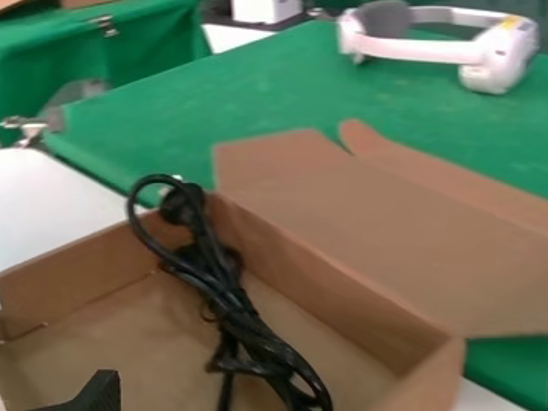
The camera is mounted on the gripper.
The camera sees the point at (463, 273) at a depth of 414 mm.
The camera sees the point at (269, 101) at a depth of 738 mm.
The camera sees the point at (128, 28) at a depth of 1266 mm.
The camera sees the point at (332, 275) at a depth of 410 mm.
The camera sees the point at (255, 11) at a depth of 2661 mm.
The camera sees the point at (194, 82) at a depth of 806 mm.
